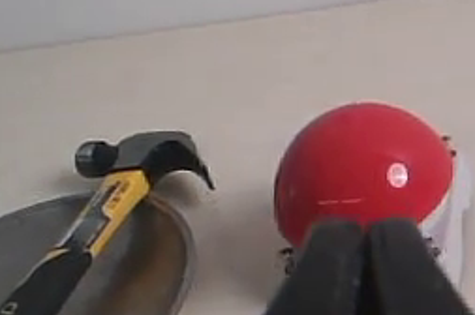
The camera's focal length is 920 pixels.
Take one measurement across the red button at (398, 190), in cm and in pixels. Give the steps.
Actual size ~ 10.0 cm
Edge pixels: (274, 176), (470, 199)
Size in pixels = sqrt((470 - 274)**2 + (199 - 176)**2) = 197 px
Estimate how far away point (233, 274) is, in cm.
48.9
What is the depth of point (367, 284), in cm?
9.8
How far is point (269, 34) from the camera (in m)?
0.745
